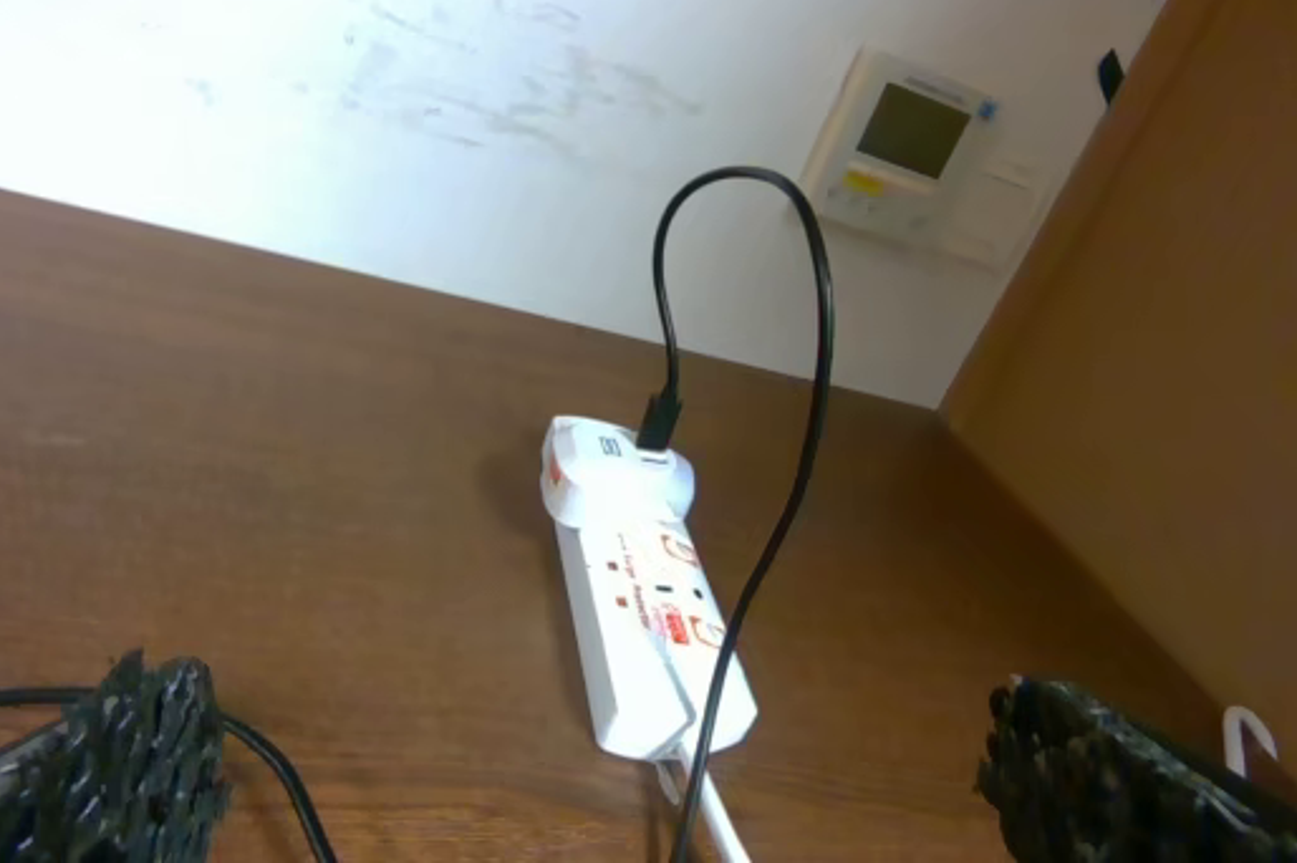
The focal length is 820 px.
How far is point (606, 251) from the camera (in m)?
0.639
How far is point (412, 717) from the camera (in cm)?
29.5
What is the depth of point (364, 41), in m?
0.526
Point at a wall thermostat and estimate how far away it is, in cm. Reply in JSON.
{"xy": [904, 145], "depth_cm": 64.0}
